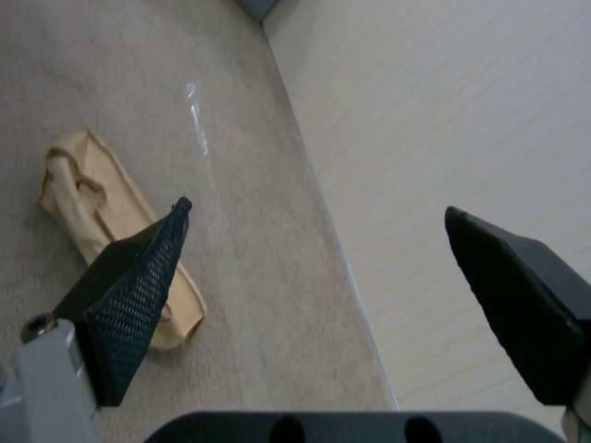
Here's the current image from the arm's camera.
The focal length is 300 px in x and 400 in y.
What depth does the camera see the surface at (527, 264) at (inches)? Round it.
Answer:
3 inches
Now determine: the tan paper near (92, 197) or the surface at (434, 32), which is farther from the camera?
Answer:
the surface at (434, 32)
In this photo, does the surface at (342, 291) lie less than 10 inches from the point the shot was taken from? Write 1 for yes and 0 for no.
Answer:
0
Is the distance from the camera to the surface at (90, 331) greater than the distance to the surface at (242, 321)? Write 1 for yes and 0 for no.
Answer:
0
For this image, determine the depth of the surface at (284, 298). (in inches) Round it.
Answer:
19 inches
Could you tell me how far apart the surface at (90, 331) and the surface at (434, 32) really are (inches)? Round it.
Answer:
32 inches
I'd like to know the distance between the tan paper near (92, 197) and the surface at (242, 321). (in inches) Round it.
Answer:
8 inches
